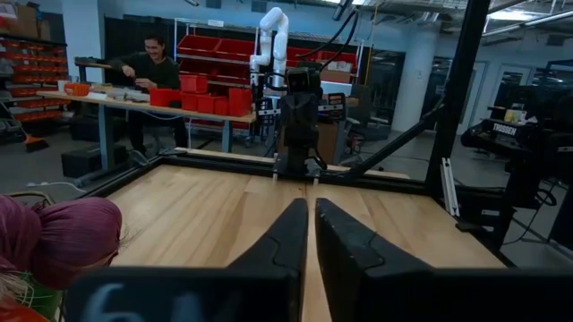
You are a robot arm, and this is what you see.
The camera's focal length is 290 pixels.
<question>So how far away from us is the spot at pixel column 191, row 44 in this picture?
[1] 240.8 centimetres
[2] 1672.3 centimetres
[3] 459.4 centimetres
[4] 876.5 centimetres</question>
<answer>3</answer>
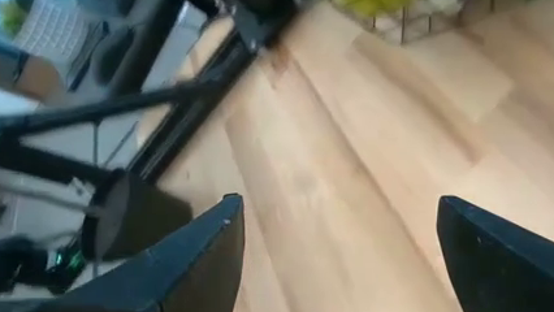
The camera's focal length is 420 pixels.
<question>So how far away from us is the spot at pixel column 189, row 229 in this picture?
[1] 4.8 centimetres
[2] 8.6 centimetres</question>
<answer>2</answer>
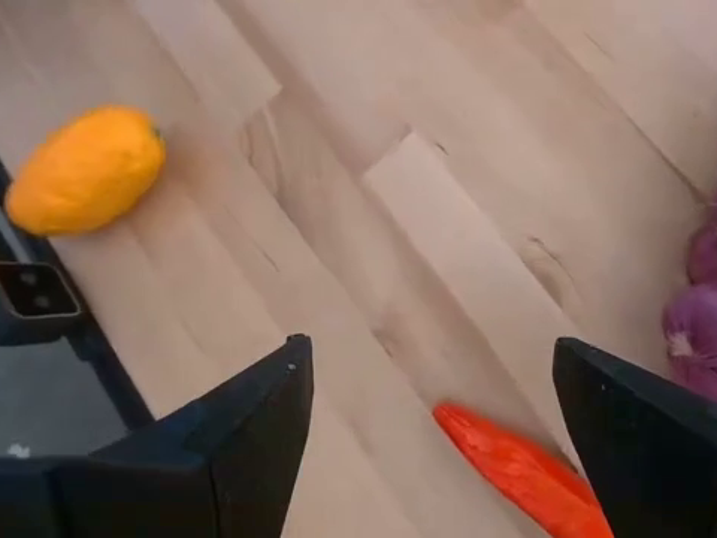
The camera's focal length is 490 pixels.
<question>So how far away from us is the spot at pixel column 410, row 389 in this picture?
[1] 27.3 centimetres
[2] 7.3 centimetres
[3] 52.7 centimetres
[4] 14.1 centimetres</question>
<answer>1</answer>
